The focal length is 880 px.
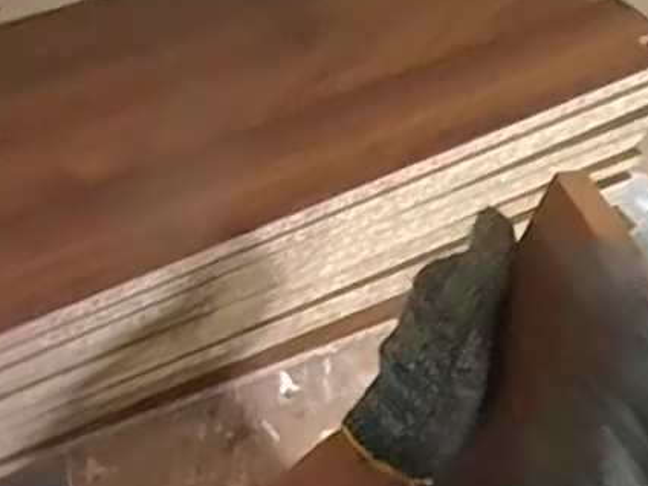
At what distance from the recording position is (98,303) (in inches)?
23.01

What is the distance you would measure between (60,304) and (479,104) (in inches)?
14.67

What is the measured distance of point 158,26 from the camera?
2.573ft

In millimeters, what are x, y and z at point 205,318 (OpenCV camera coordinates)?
(-91, 58, 671)

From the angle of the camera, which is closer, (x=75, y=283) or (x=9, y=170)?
(x=75, y=283)

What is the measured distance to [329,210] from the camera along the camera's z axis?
643 mm

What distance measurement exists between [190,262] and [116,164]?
0.392 feet

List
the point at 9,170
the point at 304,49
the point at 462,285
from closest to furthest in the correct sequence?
the point at 462,285
the point at 9,170
the point at 304,49

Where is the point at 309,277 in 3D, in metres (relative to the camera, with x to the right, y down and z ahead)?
(-0.012, 0.027, 0.697)

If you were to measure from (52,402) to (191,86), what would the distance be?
0.28 metres

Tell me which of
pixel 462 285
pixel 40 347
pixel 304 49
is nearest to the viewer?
pixel 462 285

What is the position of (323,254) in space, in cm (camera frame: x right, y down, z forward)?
(-0.1, 0.9, 67.9)

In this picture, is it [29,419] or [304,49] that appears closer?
[29,419]

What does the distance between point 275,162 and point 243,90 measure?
0.09 meters

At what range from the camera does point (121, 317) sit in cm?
60.6

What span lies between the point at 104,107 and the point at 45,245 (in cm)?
16.4

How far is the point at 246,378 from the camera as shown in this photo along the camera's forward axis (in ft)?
2.47

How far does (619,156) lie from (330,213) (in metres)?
0.31

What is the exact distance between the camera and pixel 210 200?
2.080ft

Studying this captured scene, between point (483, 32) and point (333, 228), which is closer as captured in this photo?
point (333, 228)

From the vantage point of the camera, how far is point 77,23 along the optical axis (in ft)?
2.57

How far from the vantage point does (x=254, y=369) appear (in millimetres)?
757

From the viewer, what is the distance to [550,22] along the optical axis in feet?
2.58
